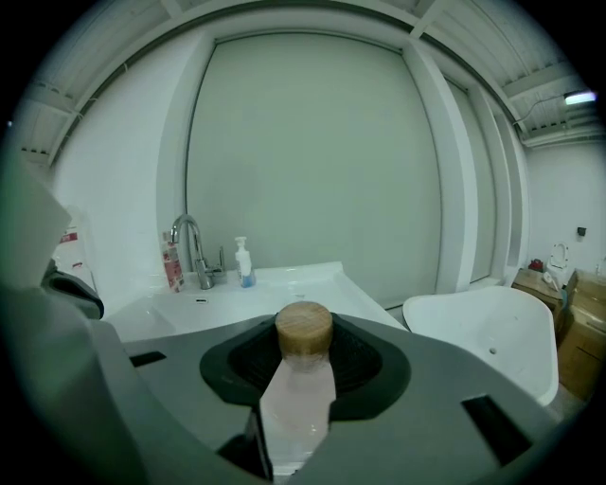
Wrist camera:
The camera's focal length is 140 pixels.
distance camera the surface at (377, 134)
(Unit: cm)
62.8 cm
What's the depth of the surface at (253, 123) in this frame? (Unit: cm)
58.0 cm
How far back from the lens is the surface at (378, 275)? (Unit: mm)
737 mm
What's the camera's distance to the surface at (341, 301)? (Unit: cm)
37.3 cm
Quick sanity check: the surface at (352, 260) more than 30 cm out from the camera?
yep
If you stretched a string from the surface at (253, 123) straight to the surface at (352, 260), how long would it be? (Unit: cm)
86.7 cm
